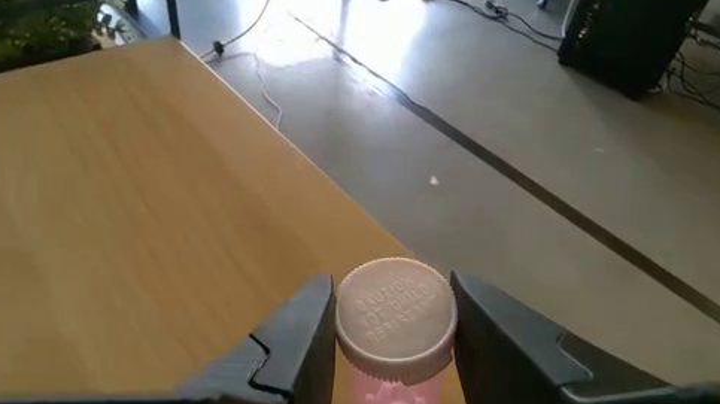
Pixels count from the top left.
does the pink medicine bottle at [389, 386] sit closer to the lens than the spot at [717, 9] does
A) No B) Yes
B) Yes
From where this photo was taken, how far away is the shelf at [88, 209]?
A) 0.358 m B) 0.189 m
B) 0.189 m
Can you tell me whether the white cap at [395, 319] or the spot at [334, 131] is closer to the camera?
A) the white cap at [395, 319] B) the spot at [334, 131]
A) the white cap at [395, 319]
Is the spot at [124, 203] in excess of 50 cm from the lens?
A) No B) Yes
A) No
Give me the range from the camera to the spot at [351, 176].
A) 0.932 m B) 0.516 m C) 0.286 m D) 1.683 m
D) 1.683 m
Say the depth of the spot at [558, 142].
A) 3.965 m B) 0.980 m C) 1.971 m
C) 1.971 m
